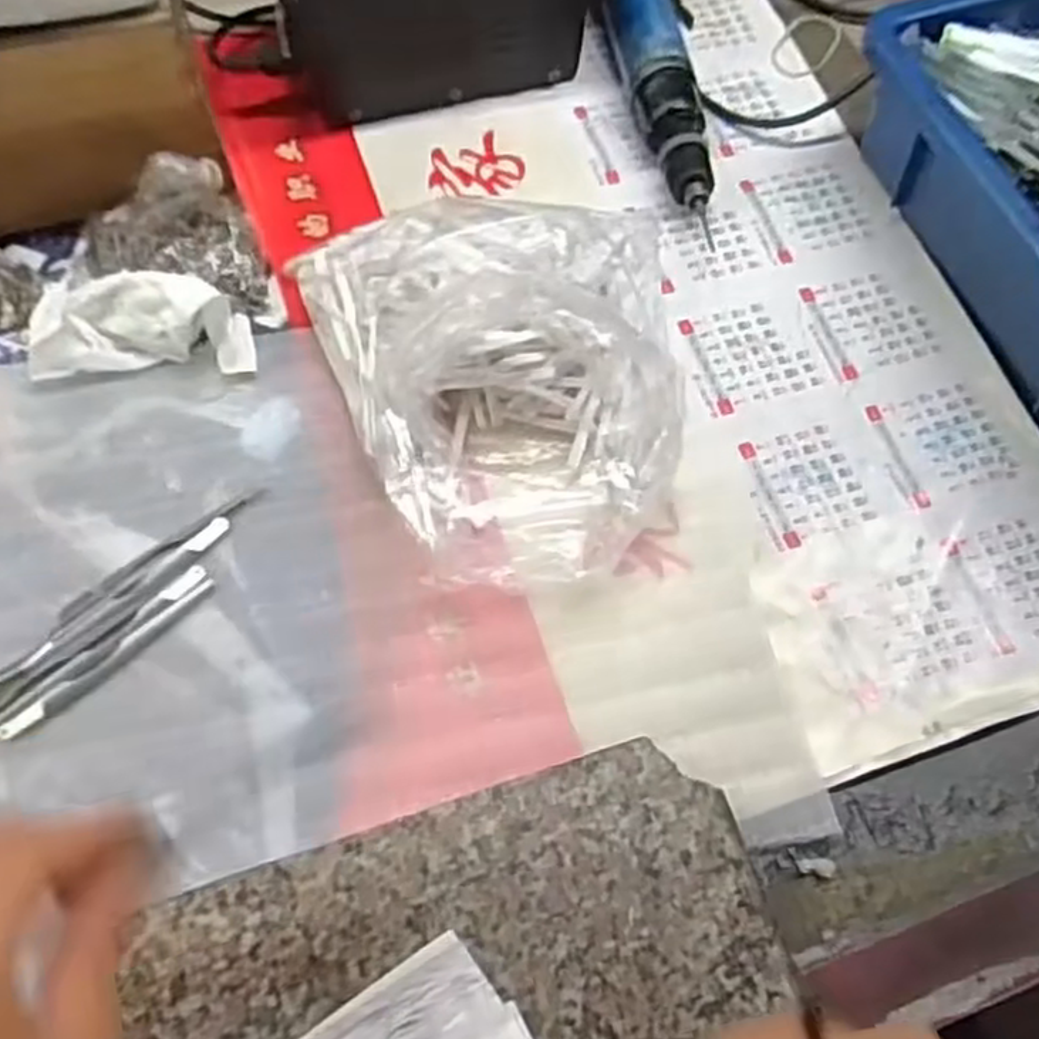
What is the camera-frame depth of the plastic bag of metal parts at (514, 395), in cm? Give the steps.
Opposite edges: (489, 199), (489, 585)
True span across the line of sight: about 17.8 cm
Apparent span = 585 - 199 = 386 px
Focal length: about 950 px
Depth = focal length * true span / apparent span = 950 * 17.8 / 386 = 43.8 cm
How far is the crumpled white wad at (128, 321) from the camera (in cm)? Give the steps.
Opposite edges: (26, 329), (251, 321)
True span across the line of sight: about 10.8 cm
Apparent span = sqrt((251 - 26)^2 + (329 - 321)^2) = 225 px
Depth = focal length * true span / apparent span = 950 * 10.8 / 225 = 45.6 cm
